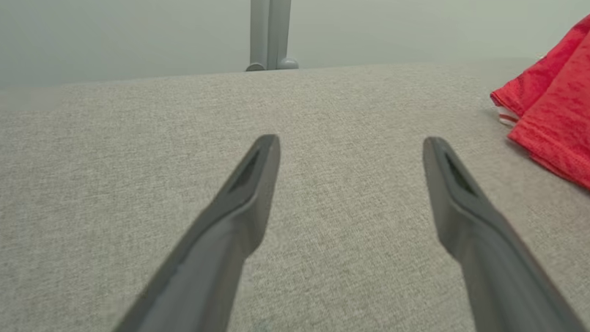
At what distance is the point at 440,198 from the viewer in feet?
0.279

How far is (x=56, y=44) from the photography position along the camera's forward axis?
21.18 inches

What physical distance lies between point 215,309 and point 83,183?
17.5 cm

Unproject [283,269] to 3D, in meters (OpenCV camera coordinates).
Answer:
(-0.005, 0.049, 0.178)

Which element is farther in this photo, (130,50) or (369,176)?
(130,50)

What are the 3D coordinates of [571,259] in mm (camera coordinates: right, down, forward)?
(162, 56, 196)

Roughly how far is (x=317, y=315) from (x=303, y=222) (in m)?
0.051

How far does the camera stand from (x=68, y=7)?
51.1cm

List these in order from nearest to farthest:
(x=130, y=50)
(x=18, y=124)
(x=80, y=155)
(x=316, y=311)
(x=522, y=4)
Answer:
(x=316, y=311) < (x=80, y=155) < (x=18, y=124) < (x=130, y=50) < (x=522, y=4)

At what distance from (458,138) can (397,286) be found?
154 mm

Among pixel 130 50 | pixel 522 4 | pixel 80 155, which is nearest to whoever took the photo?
pixel 80 155

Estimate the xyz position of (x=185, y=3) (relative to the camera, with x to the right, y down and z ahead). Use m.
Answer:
(-0.173, -0.257, 0.557)

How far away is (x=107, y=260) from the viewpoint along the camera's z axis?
17.5cm

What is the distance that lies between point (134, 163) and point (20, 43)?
450 mm

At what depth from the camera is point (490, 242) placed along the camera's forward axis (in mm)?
69

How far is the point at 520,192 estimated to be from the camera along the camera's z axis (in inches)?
9.25

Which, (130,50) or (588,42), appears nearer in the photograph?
(588,42)

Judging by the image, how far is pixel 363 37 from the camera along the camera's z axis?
70.4 centimetres

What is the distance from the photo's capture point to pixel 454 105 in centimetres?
32.6

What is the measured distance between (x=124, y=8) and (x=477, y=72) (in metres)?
0.512

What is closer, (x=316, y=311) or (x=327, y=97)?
(x=316, y=311)

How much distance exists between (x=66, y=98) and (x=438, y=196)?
299 millimetres

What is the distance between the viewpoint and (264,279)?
0.569 feet
